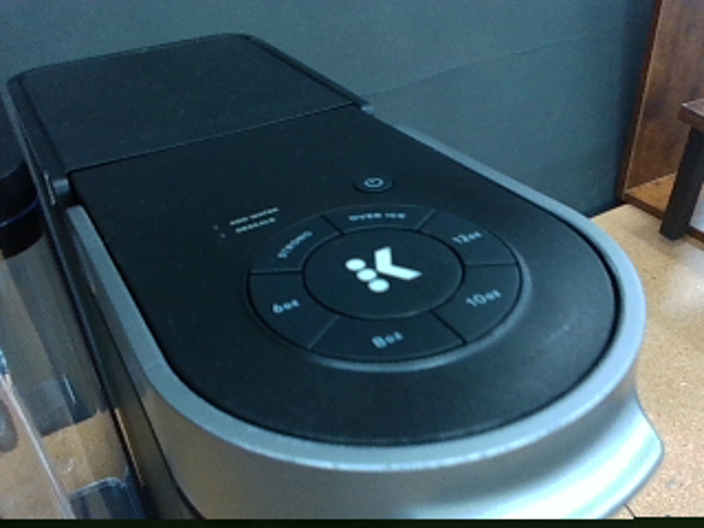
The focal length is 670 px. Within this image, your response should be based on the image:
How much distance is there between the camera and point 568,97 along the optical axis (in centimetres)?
71.8

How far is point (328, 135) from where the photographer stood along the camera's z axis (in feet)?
0.79

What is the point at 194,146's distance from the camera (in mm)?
236

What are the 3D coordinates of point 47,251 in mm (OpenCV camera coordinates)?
(-116, -4, 249)

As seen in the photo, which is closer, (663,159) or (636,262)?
(636,262)

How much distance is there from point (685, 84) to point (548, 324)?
0.75 m

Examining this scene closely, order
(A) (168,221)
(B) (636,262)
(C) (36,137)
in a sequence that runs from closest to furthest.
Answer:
(A) (168,221) < (C) (36,137) < (B) (636,262)

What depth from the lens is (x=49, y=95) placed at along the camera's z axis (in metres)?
0.28

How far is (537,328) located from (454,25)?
52.1cm

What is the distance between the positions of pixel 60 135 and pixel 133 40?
24.9 cm

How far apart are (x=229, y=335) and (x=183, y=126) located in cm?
12.9

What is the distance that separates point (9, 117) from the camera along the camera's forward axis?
0.872 feet

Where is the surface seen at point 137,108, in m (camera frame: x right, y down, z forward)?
(-0.089, -0.061, 0.267)

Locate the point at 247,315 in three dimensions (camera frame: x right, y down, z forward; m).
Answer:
(-0.026, 0.012, 0.153)

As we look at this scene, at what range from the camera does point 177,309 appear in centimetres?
15.6

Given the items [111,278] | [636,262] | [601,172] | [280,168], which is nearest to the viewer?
[111,278]

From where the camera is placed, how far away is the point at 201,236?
0.602 ft

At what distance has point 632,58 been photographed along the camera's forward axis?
2.416 ft

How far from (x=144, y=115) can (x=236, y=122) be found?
0.124 feet

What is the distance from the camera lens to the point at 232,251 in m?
0.18

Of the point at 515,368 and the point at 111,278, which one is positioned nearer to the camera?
the point at 515,368

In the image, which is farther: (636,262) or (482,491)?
(636,262)

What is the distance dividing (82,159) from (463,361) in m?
0.16
